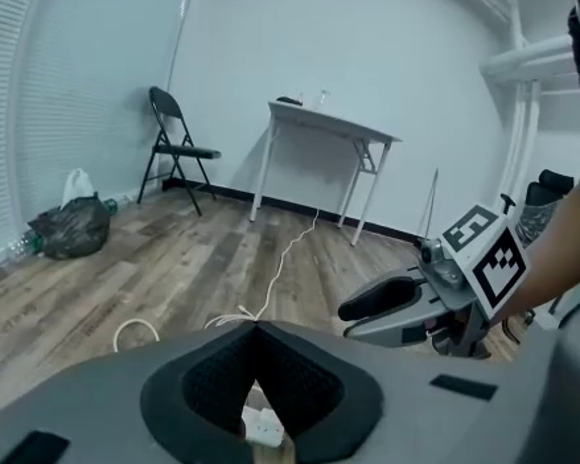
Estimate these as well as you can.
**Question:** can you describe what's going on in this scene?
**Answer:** it's a wide view of a room with a wood-look floor and pale walls, seen from just behind a gripper. there's a table and a black folding chair by the back wall, a dark bag on the floor to the left, and a white cord running across the floor. on the right, someone's arm is next to another gripper with black and white square markers on it.

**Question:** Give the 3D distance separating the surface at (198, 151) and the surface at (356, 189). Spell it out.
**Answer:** One hundred thirty-five centimetres

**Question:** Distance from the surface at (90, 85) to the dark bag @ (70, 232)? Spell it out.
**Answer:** Seventy-two centimetres

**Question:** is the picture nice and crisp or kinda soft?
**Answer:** kinda soft and hazy

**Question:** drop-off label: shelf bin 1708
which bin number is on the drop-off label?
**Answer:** the label says bin 1708.

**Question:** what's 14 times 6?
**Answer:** 14 times 6 is 84.

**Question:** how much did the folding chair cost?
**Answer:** i can't tell what it cost just from a photo.

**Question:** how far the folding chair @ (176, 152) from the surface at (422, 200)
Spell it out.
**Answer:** Two hundred sixteen centimetres

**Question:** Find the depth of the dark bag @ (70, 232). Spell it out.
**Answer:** Forty-six centimetres

